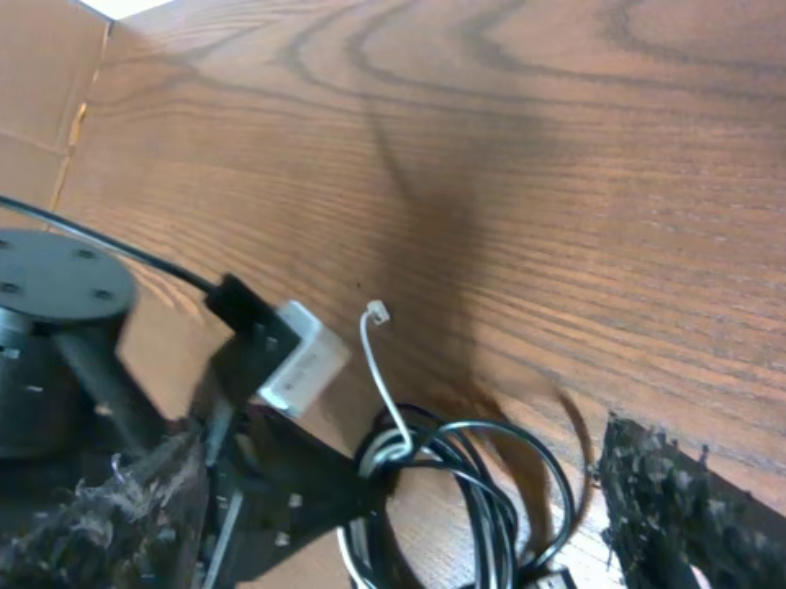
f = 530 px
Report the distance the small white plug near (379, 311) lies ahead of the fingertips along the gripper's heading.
Still 9.1 in.

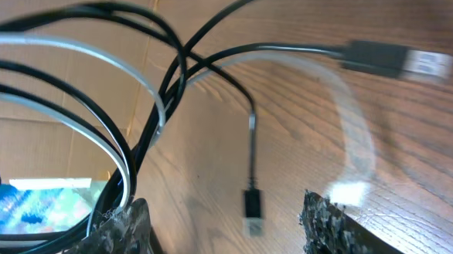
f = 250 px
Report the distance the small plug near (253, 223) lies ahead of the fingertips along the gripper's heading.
Still 7.4 in.

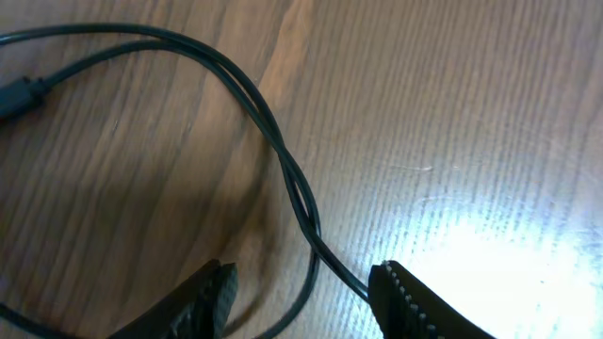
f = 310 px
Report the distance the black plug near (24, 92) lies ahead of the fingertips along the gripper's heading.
Still 3.0 in.

